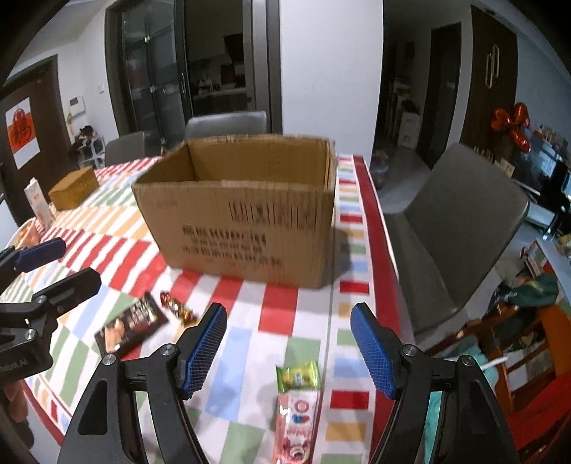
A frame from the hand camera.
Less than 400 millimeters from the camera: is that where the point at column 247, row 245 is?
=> yes
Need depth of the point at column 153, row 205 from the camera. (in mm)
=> About 216 millimeters from the camera.
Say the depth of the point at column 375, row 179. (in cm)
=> Roughly 179.9 centimeters from the viewpoint.
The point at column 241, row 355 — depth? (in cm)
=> About 22.1 centimeters.
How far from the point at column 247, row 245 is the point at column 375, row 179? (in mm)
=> I get 1861 millimeters.
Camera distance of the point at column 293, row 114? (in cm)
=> Roughly 120.5 centimeters from the viewpoint.
